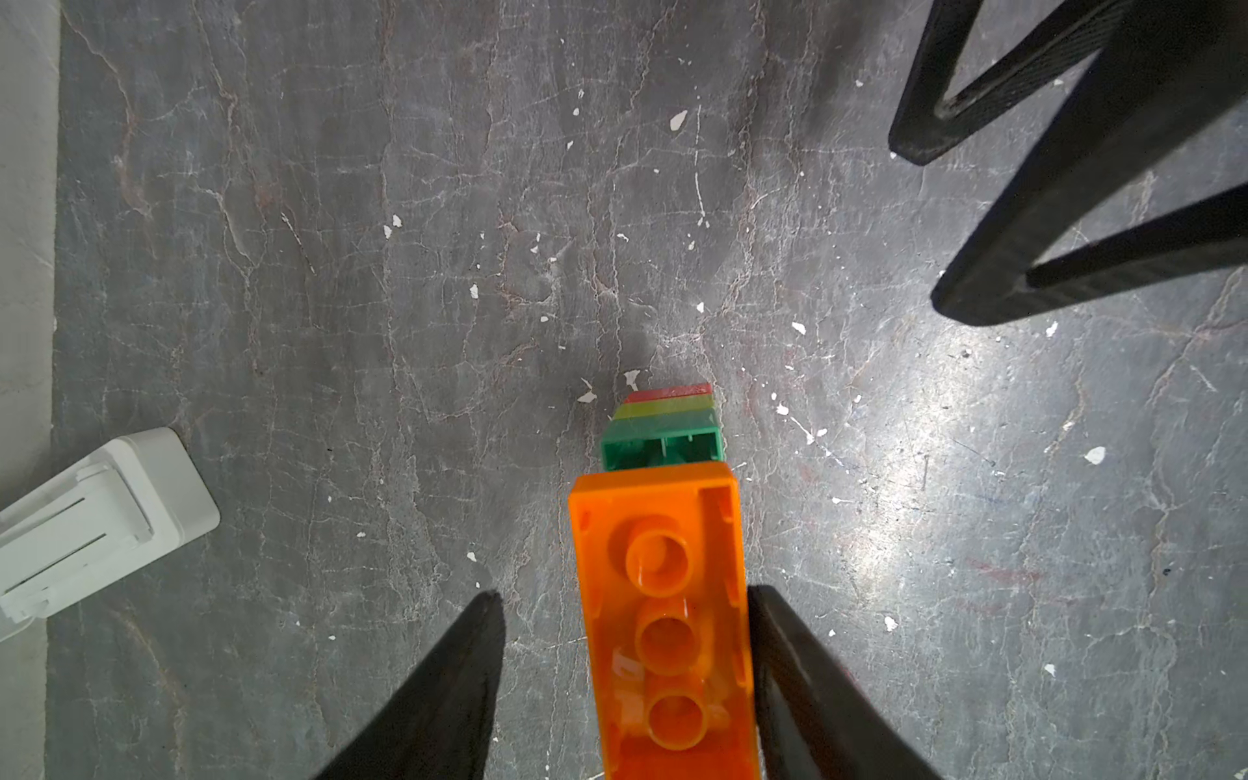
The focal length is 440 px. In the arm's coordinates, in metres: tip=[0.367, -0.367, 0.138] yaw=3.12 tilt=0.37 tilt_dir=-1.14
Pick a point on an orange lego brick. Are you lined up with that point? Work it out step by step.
Orange lego brick: at (665, 607)
Going straight down, the gripper lands at: (623, 620)
Error right in the image ≈ 0.010 m
Error up in the image ≈ 0.009 m
Image right, in the arm's axes = (cos(yaw), sin(yaw)) = (cos(3.12), sin(3.12)) = (-1.000, 0.022)
Image up, in the arm's axes = (-sin(yaw), cos(yaw)) = (-0.022, -1.000)
Move = error right × image right + error up × image up = 0.010 × (-1.000, 0.022) + 0.009 × (-0.022, -1.000) = (-0.010, -0.009) m
Goal = tip + move = (0.367, -0.367) + (-0.010, -0.009) = (0.357, -0.376) m
Distance to move = √((-0.010)² + (-0.009)²) = 0.013 m
Lined up (within 0.02 m)? 0.013 < 0.02, so yes
